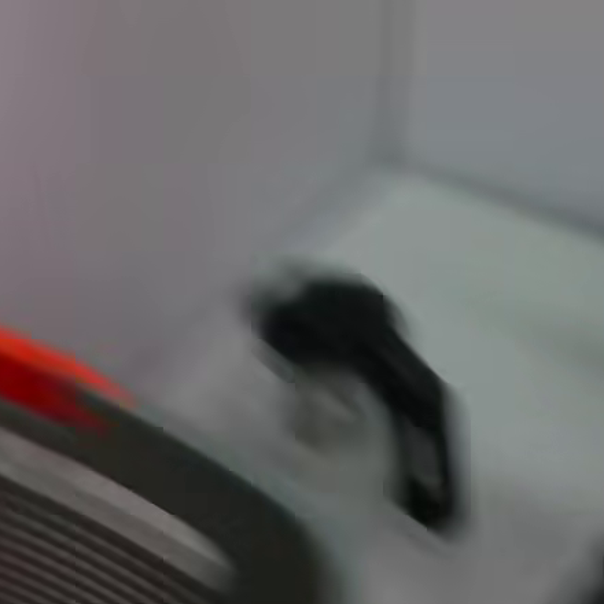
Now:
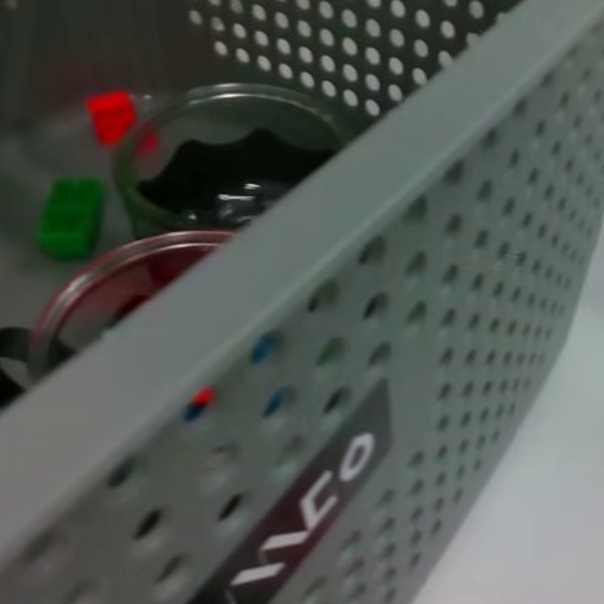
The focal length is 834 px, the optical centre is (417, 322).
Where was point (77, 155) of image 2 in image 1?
out of view
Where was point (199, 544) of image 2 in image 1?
out of view
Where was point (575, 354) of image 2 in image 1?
out of view
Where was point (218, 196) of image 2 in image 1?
out of view
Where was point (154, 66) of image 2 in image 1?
out of view
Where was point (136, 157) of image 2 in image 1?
out of view
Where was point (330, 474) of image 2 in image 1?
out of view
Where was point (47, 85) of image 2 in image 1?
out of view
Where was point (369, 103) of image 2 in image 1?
out of view
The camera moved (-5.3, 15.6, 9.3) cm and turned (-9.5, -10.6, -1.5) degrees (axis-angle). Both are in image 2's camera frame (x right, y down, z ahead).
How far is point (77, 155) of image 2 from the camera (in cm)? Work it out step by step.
Same point in image 1: out of view, so can't triangulate
Depth ≈ 33.9 cm
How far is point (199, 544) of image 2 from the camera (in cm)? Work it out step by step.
Same point in image 1: out of view, so can't triangulate
Depth ≈ 10.1 cm
